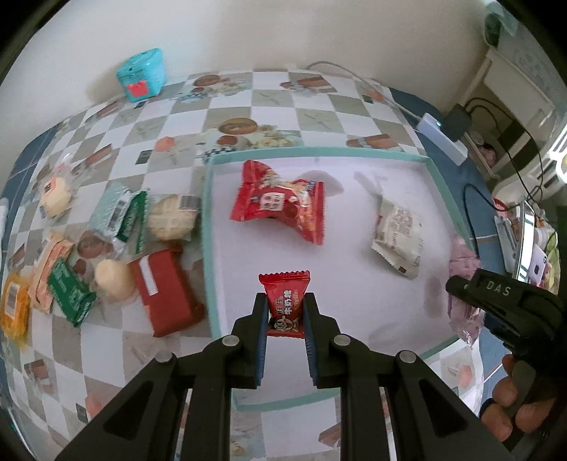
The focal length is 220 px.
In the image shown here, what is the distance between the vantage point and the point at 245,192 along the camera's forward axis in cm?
18.2

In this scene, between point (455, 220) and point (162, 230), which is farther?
point (455, 220)

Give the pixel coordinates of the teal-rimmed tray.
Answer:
(207, 248)

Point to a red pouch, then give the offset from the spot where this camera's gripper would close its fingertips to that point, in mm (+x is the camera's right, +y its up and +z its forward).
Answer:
(280, 200), offset (-2, 69, 39)

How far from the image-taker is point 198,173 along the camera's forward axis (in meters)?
0.228

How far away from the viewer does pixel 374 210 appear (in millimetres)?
229

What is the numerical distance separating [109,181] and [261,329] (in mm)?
285

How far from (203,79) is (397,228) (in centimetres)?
41.8

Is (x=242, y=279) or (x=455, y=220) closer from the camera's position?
(x=242, y=279)

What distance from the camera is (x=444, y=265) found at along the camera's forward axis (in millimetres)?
213

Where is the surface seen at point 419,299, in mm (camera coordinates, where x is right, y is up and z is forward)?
(147, -60, 195)

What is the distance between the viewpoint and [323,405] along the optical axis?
0.503ft

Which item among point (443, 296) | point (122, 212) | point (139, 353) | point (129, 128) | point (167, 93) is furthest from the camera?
point (167, 93)

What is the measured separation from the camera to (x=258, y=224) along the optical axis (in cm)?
20.9

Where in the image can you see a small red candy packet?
[285, 301]

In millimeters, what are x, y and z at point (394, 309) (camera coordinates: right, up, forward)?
(111, -65, 189)

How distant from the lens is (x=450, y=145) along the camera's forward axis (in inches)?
11.33

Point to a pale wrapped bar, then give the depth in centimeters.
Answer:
(399, 241), 19.4 centimeters

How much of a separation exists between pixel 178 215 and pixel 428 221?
287 millimetres

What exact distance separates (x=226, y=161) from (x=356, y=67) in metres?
0.395

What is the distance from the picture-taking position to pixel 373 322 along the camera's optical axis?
0.183m
